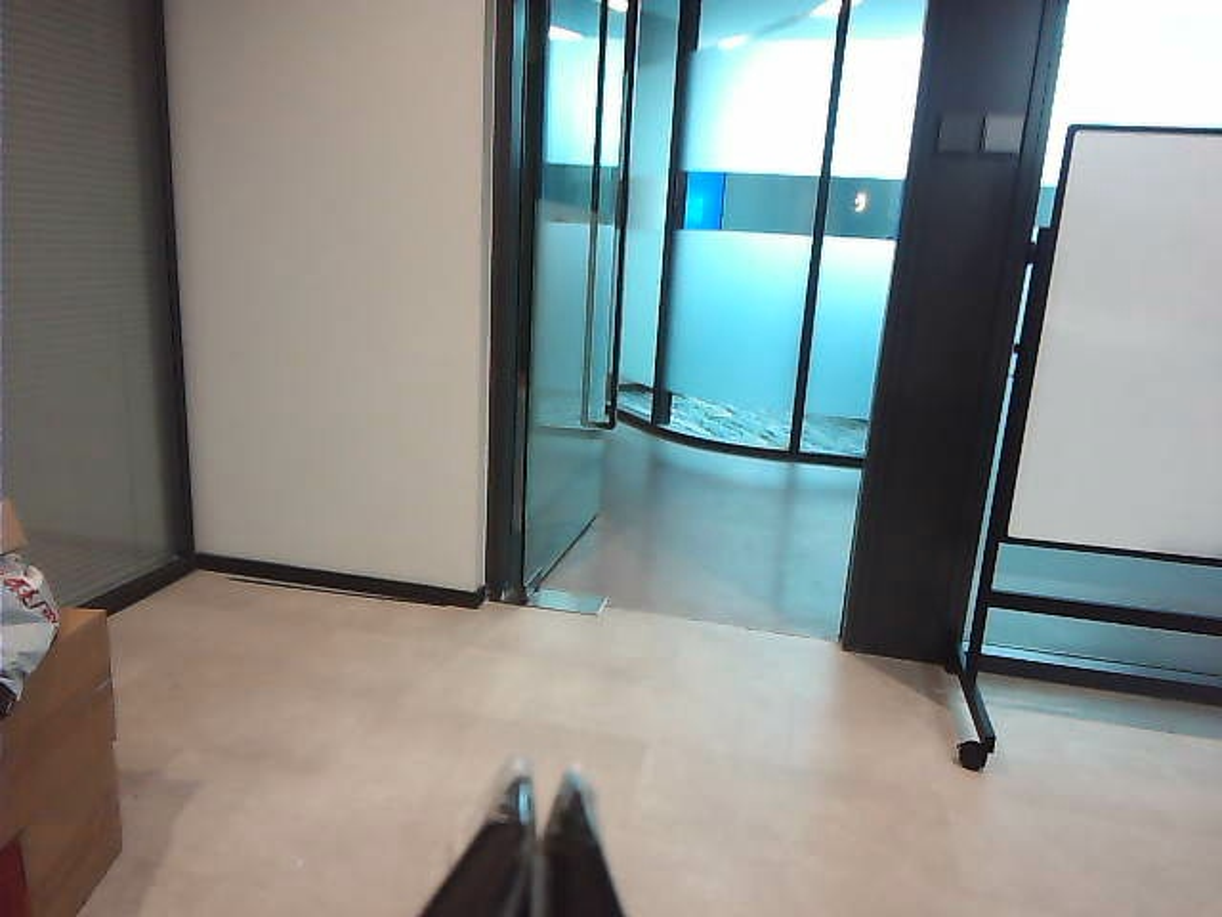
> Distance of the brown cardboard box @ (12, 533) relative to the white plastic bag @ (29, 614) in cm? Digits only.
13
